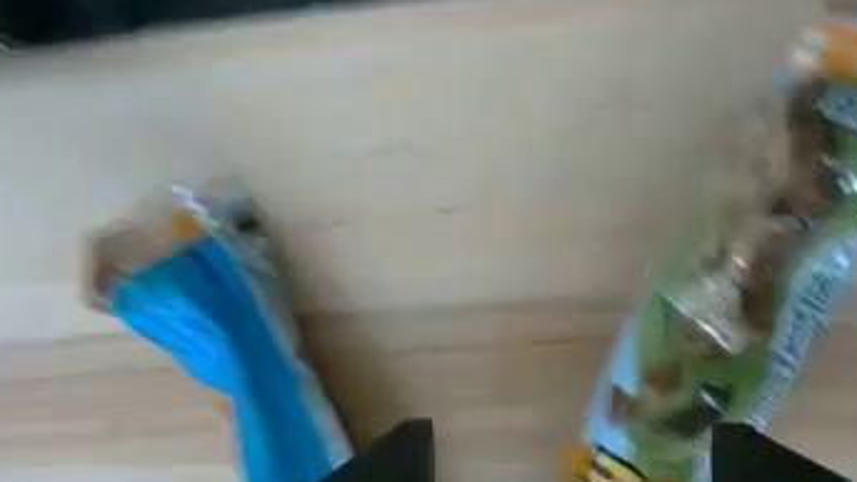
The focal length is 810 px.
> Of two statements, 'the blue bar @ 233,358 is left of the centre' and 'the blue bar @ 233,358 is right of the centre', which is false, the first or the second?
the second
> If a vertical crop line were drawn between the tan bar @ 730,398 and the blue bar @ 233,358, which side, right or left, should you keep to retain the tan bar @ 730,398?
right
